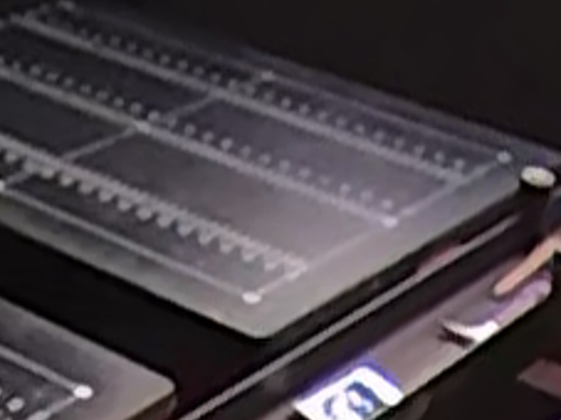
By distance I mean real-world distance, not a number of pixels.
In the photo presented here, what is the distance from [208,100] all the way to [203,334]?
1.244ft

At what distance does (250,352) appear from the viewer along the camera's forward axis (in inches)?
41.34

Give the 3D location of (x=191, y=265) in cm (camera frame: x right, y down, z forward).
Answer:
(-6.0, 3.8, 115.5)

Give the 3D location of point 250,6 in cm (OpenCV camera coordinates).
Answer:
(-2.9, -20.1, 169.1)

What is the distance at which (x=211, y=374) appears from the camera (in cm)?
103.4

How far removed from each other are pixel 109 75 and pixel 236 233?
1.135 feet

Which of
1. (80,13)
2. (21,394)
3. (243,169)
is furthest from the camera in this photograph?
(80,13)

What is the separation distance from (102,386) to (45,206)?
240 millimetres

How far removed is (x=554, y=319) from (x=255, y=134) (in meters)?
0.33

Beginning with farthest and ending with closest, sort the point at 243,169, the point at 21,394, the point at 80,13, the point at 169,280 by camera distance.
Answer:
the point at 80,13, the point at 243,169, the point at 169,280, the point at 21,394

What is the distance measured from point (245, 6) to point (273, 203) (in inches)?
19.83

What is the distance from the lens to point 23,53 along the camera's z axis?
4.853 feet

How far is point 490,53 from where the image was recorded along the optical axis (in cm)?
145.7

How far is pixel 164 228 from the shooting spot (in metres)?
1.20

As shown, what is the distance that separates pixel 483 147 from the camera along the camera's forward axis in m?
1.31

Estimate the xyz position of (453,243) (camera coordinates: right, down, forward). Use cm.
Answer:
(12.0, 2.3, 118.2)

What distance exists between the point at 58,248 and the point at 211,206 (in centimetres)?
11.8

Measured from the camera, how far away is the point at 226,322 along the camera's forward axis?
1.08 metres

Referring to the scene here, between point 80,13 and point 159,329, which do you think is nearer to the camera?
point 159,329

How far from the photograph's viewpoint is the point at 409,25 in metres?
1.57

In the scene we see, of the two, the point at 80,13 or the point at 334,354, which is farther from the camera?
the point at 80,13

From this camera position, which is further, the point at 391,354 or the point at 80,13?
the point at 80,13

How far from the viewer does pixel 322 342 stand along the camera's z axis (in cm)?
102.9
